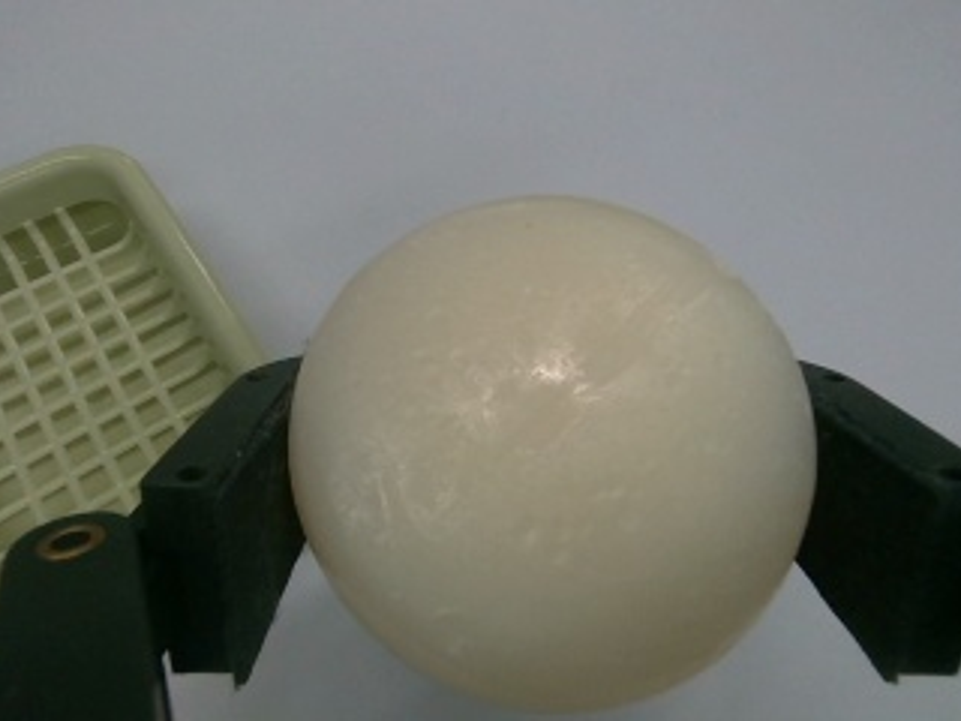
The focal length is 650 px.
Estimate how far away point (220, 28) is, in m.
0.26
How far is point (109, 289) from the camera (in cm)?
17.5
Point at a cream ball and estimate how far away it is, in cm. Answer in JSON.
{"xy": [551, 431], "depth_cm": 6.8}
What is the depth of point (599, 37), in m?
0.26
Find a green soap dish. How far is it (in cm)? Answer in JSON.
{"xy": [37, 337], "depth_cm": 16.8}
